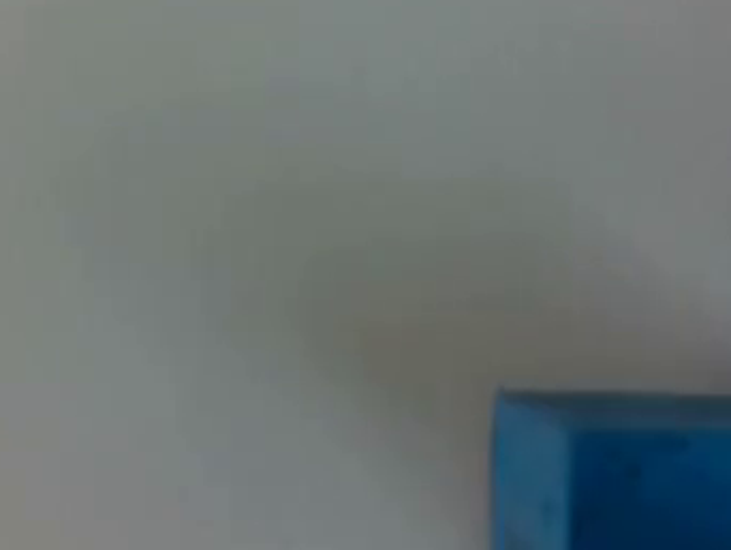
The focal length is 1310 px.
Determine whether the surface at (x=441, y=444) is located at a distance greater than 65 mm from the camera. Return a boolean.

True

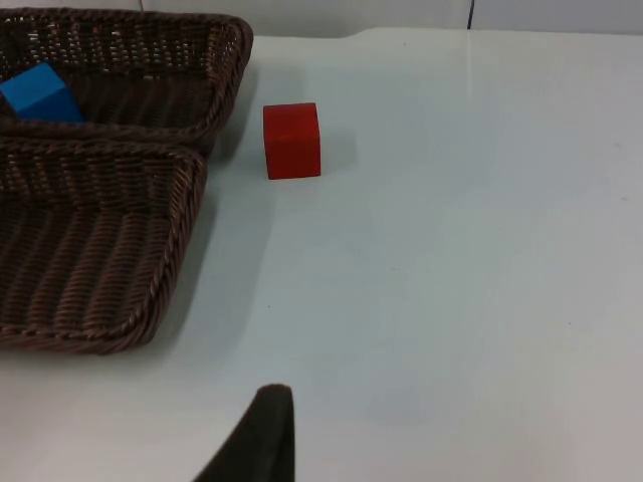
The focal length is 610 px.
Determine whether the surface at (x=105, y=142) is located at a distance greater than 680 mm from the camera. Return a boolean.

False

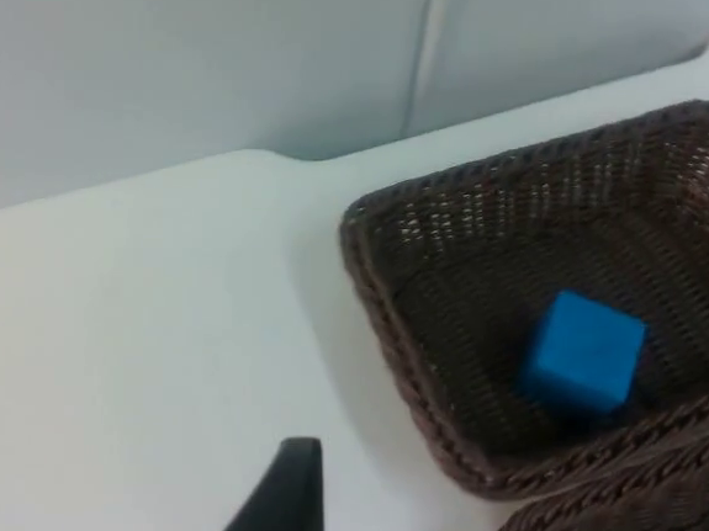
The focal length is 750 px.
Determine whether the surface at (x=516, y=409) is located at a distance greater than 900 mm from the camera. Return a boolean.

False

